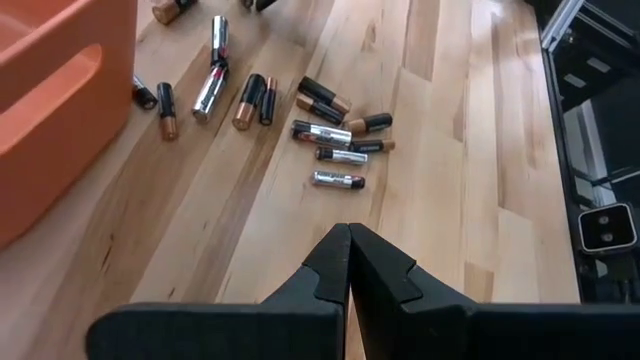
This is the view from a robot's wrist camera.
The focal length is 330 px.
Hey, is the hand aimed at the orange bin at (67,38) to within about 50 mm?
no
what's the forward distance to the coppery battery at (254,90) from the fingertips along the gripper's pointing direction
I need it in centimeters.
approx. 17.1 cm
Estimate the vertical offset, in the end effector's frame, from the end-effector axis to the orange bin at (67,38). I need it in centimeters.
up: 6.5 cm
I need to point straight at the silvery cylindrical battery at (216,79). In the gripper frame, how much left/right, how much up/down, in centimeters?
left: 9.3 cm; up: 4.5 cm
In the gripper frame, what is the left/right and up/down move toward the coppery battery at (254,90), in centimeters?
left: 6.5 cm; up: 3.7 cm
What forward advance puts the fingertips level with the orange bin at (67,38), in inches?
approx. 1.1 in
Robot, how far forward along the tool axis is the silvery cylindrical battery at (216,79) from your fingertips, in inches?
approx. 6.6 in
